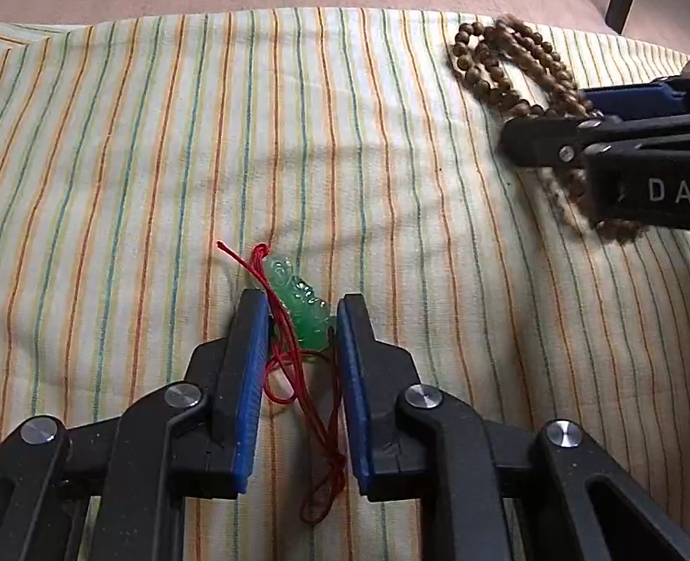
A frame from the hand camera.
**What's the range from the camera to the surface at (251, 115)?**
About 14.6 cm from the camera.

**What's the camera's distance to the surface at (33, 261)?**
About 11.2 cm.

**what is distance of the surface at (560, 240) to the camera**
About 15.5 cm.

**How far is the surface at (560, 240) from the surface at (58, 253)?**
Around 16.3 cm.

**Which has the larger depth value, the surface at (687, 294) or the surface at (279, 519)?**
The surface at (687, 294).

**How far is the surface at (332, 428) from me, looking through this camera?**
Roughly 11.8 cm from the viewpoint.

